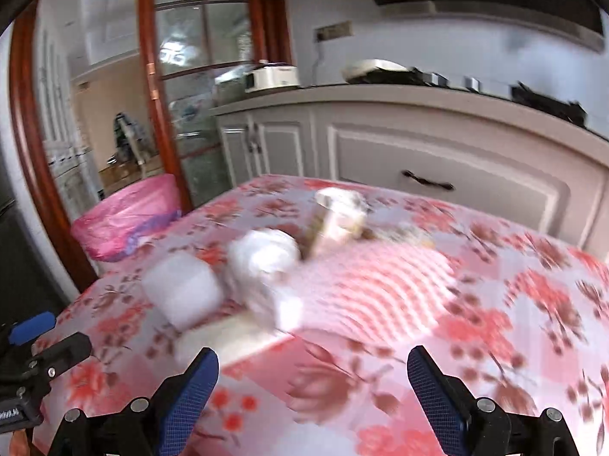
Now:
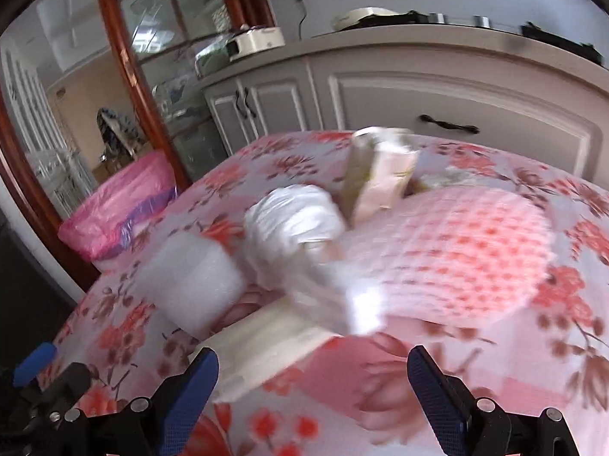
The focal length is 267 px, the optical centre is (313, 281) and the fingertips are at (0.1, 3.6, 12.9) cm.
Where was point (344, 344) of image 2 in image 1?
[286, 348]
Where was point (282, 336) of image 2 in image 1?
[241, 335]
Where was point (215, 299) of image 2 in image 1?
[199, 305]
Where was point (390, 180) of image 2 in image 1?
[340, 233]
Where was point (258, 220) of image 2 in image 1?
[238, 251]
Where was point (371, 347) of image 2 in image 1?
[305, 353]
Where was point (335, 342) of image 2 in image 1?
[281, 347]
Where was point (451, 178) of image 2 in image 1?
[400, 232]
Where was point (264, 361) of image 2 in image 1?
[225, 352]
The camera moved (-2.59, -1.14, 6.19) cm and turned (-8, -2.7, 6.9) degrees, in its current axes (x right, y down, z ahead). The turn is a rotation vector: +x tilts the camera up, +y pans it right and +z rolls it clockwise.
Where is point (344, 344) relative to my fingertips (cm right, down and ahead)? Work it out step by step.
Match in image 1: (286, 348)
Lens distortion: small
Without the rotation = (286, 348) rotated by (8, 2.7, -6.9) degrees = (305, 311)
Disparity in x = 305 - 344 = -39 px
Pixels from centre = 305 - 313 = -8 px
Depth = (focal length * move right - pixels from centre * move ahead) / disparity = (267 * (-2.59) - (-8) * 6.19) / (-39) = (-691.53 - (-49.52)) / (-39) = -642.01 / (-39) = 16.5 cm
Right of the camera = (x - centre x) * depth / focal length = (344 - 313) * 16.5 / 267 = 1.9 cm
Down from the camera = (y - centre y) * depth / focal length = (344 - 281) * 16.5 / 267 = 3.9 cm
Offset = (right, down, depth) - fingertips = (1.9, 3.9, 16.5) - (0.1, 3.6, 12.9) = (1.8, 0.3, 3.6) cm
Would the fingertips close on that exact spot? no
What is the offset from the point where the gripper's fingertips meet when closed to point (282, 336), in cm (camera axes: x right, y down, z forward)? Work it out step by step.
Match in image 1: (241, 335)
Lens distortion: small
Without the rotation = (241, 335) rotated by (8, 2.7, -6.9) degrees = (260, 304)
Disparity in y = 304 - 336 = -32 px
Pixels from centre = 304 - 281 = 23 px
Depth = (focal length * move down - pixels from centre * move ahead) / disparity = (267 * (-1.14) - 23 * 6.19) / (-32) = (-304.38 - 142.37) / (-32) = -446.75 / (-32) = 14.0 cm
Right of the camera = (x - centre x) * depth / focal length = (282 - 313) * 14.0 / 267 = -1.6 cm
Down from the camera = (y - centre y) * depth / focal length = (336 - 281) * 14.0 / 267 = 2.9 cm
Offset = (right, down, depth) - fingertips = (-1.6, 2.9, 14.0) - (0.1, 3.6, 12.9) = (-1.7, -0.7, 1.1) cm
Would the fingertips close on that exact spot? maybe
